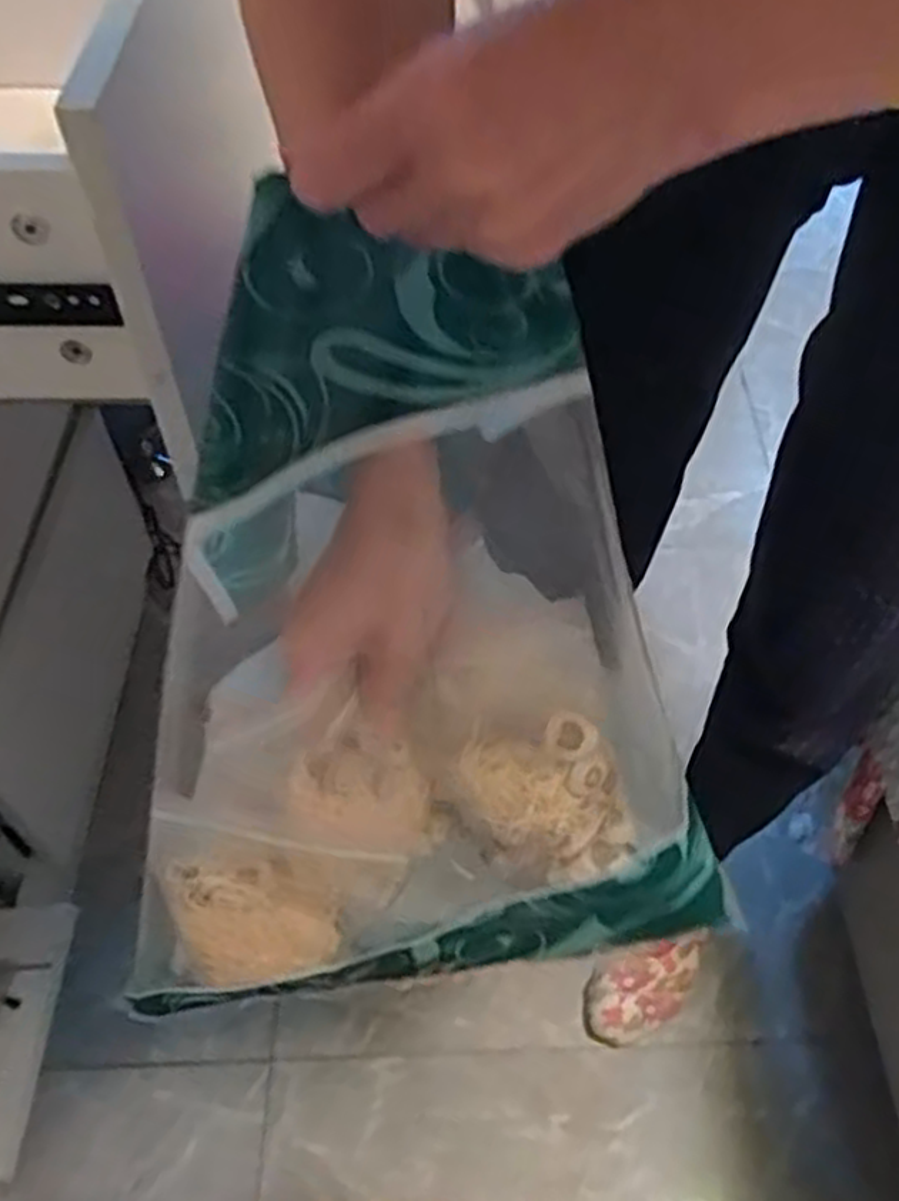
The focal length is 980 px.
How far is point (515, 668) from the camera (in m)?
0.376
